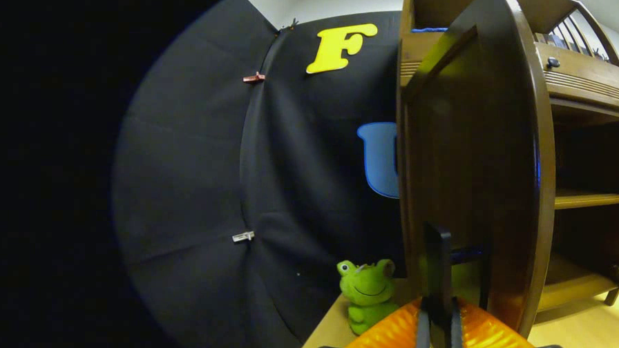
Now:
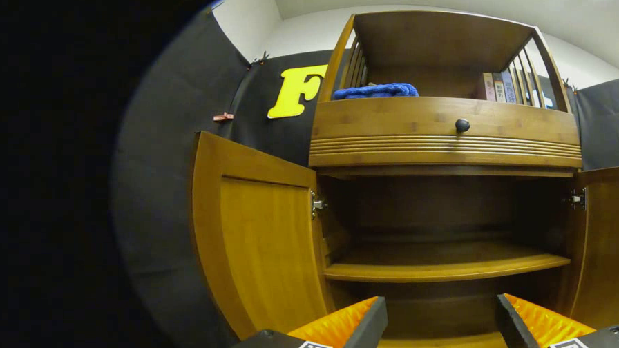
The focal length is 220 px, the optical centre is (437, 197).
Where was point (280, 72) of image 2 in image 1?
[316, 33]
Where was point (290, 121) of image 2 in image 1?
[332, 75]
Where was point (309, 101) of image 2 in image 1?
[353, 55]
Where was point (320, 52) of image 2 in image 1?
[358, 15]
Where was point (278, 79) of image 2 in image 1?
[314, 39]
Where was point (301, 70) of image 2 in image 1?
[340, 29]
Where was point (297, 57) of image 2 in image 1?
[331, 20]
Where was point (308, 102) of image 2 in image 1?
[352, 56]
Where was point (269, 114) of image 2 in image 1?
[308, 70]
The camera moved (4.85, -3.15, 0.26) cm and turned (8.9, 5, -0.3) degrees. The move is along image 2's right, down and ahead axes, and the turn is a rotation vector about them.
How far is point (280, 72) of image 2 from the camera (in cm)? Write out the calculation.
Match in image 1: (316, 33)
Lens distortion: too large to triangulate
Estimated depth: about 24.7 cm
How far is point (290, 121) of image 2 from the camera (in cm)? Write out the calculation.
Match in image 1: (332, 75)
Lens distortion: too large to triangulate
Estimated depth: about 25.9 cm
